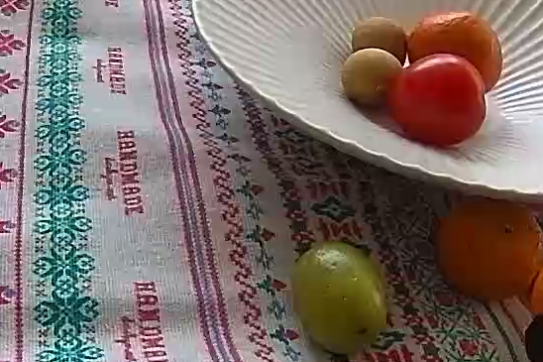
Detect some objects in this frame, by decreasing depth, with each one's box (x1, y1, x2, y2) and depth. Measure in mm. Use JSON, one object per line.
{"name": "small brown fruit", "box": [352, 17, 408, 62], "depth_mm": 308}
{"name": "orange fruit", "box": [407, 12, 502, 91], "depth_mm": 290}
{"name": "small brown fruit", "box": [341, 49, 403, 107], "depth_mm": 289}
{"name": "red tomato", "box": [387, 54, 486, 147], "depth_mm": 273}

